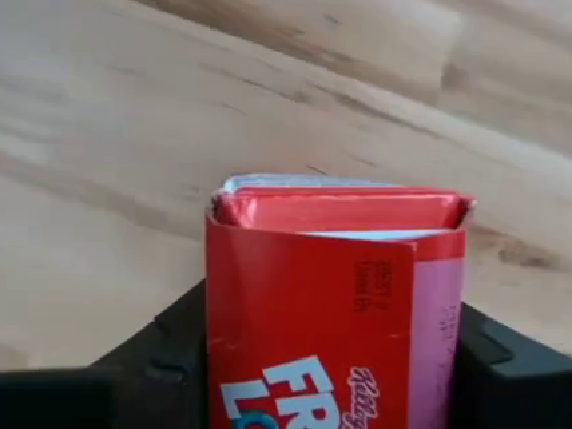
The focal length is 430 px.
Q: The sixth cereal box seen at 333,320 and point 55,306: which of them is farther from the lens?
A: point 55,306
Q: What's the depth of point 128,360 in this frame?
A: 6.2cm
Q: Can you tell how far point 472,243 is from the camera?
A: 21.5cm
Q: Which is farther out, point 194,231 or point 402,217?
A: point 194,231
